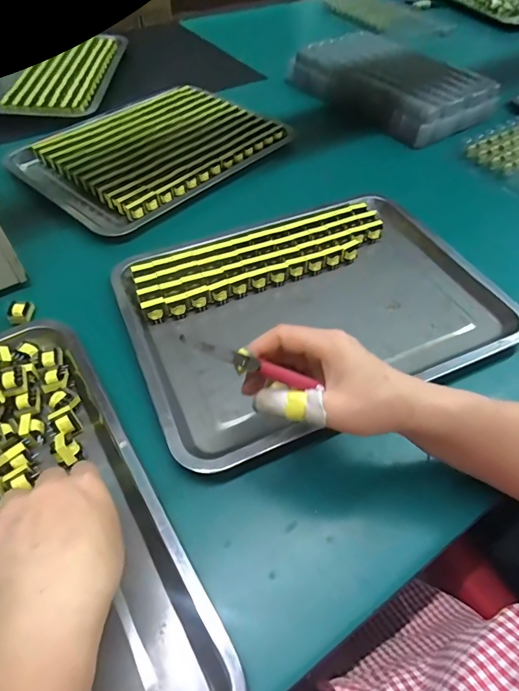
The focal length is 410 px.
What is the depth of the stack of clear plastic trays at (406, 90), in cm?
78.4
